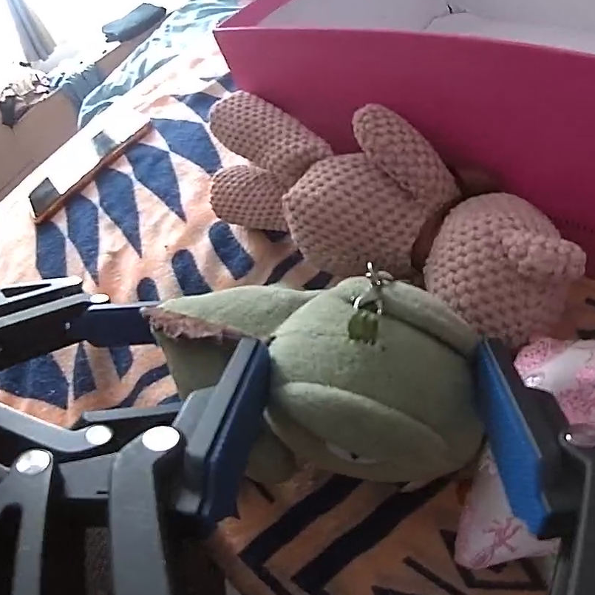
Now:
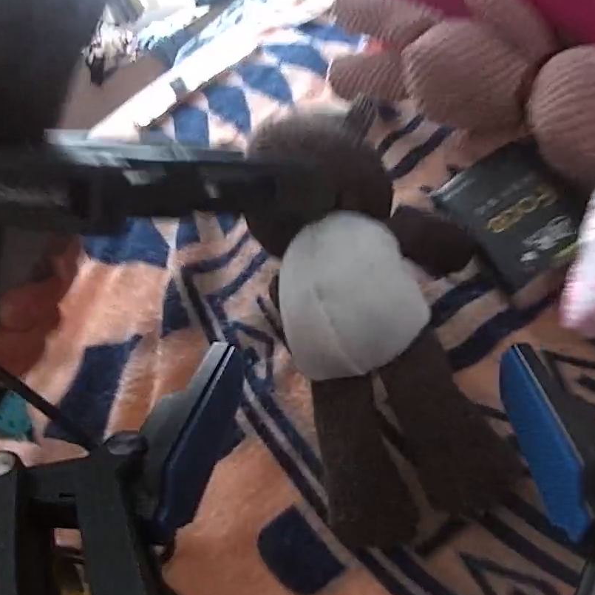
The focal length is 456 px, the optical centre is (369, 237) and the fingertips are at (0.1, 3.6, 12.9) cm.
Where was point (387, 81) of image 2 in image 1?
[270, 215]
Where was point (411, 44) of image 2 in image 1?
[291, 189]
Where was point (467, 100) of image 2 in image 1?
[354, 258]
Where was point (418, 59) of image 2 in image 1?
[299, 211]
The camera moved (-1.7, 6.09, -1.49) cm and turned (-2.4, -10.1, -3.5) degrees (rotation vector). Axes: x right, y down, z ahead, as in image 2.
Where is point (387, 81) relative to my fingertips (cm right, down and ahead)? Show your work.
Match in image 1: (270, 215)
Lens distortion: small
Corrected for the turn = (270, 215) rotated by (2.4, 10.1, 3.5) degrees = (354, 193)
Disparity in y = 193 - 81 = 112 px
Pixels from centre = 193 - 237 = -44 px
Depth = (focal length * move down - pixels from centre * move ahead) / disparity = (456 * 6.09 - (-44) * (-1.49)) / 112 = (2777.04 - 65.56) / 112 = 2711.48 / 112 = 24.2 cm
Right of the camera ~ 1.0 cm
Down from the camera ~ -8.6 cm
From the fingertips = (right, down, depth) - fingertips = (1.0, -8.6, 24.2) - (0.1, 3.6, 12.9) = (0.9, -12.2, 11.3) cm
Between the fingers? no
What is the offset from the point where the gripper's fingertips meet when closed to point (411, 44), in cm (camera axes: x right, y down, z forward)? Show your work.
Match in image 1: (291, 189)
Lens distortion: too large to triangulate
Depth ~ 19.7 cm
Right of the camera ~ 2.0 cm
Down from the camera ~ -8.9 cm
From the fingertips = (right, down, depth) - fingertips = (2.0, -8.9, 19.7) - (0.1, 3.6, 12.9) = (1.9, -12.5, 6.8) cm
Between the fingers? no
